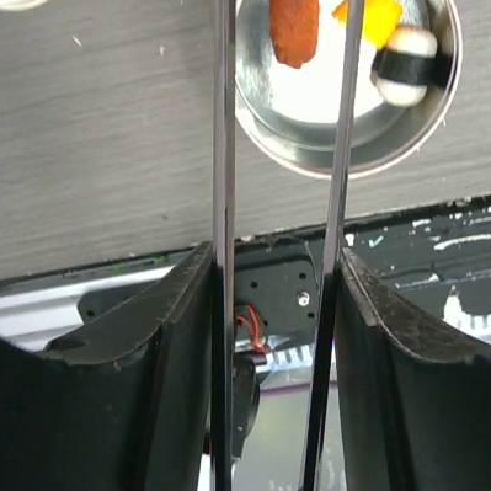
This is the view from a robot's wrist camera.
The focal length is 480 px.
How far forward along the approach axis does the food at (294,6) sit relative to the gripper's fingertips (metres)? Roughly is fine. 0.19 meters
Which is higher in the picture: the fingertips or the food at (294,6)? the food at (294,6)
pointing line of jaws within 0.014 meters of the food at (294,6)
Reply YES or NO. NO
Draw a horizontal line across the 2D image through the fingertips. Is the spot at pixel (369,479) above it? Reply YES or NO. NO
